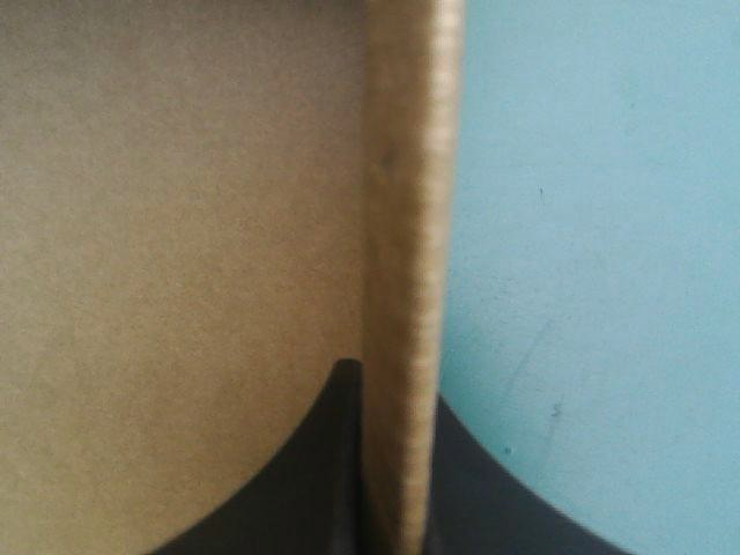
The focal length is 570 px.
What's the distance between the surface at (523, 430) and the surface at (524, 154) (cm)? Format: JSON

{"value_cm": 18.5}

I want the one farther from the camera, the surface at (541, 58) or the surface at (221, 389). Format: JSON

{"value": "surface at (541, 58)"}

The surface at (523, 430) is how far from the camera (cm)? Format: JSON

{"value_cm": 35.3}

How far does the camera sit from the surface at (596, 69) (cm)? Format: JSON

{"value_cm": 40.9}

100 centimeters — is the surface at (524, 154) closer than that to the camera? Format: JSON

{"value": true}

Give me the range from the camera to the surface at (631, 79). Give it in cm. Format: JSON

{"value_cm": 40.4}

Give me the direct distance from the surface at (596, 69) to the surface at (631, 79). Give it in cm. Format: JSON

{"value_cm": 2.5}

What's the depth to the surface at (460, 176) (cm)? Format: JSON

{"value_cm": 40.2}

